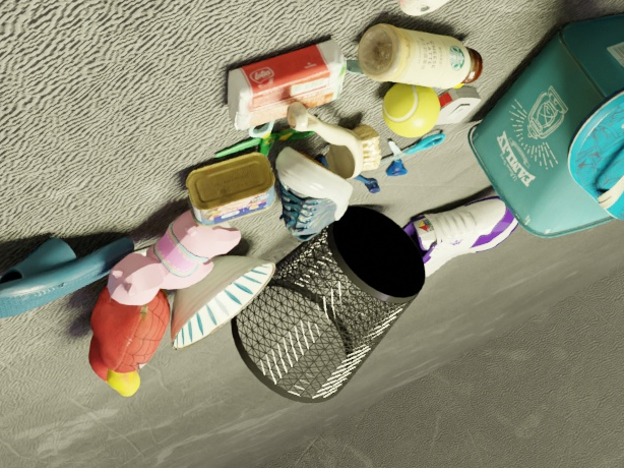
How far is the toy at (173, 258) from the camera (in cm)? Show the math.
Edges: (119, 303), (222, 226)
Actual size across the view ≈ 15.1 cm
Size in the image = √((222 - 119)² + (303 - 226)²) = 129 px
Focal length ≈ 930 px
Distance = focal length · actual size / size in the image = 930 · 15.1 / 129 = 108.9 cm
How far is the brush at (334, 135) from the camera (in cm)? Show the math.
Edges: (288, 124), (381, 156)
Actual size across the view ≈ 10.6 cm
Size in the image = √((381 - 288)² + (156 - 124)²) = 98 px
Distance = focal length · actual size / size in the image = 930 · 10.6 / 98 = 100.6 cm
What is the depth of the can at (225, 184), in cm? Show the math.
Edges: (189, 201), (275, 177)
Actual size across the view ≈ 10.1 cm
Size in the image = √((275 - 189)² + (201 - 177)²) = 89 px
Distance = focal length · actual size / size in the image = 930 · 10.1 / 89 = 105.5 cm
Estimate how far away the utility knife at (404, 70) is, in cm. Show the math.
Edges: (348, 69), (473, 63)
Actual size across the view ≈ 13.6 cm
Size in the image = √((473 - 348)² + (69 - 63)²) = 125 px
Distance = focal length · actual size / size in the image = 930 · 13.6 / 125 = 101.2 cm
